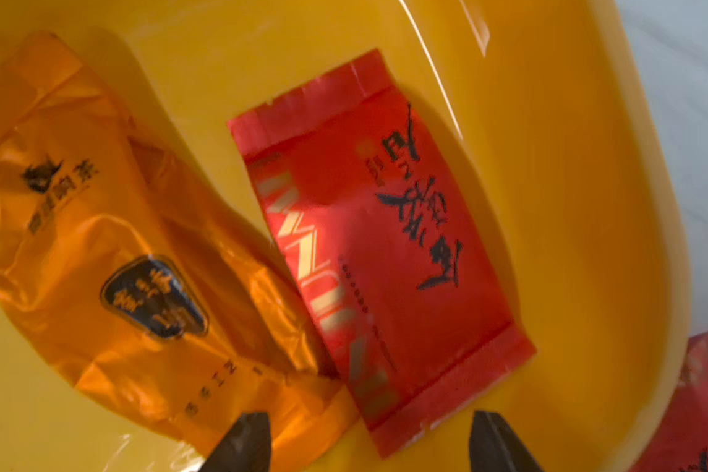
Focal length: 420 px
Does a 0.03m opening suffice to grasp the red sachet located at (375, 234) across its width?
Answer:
nope
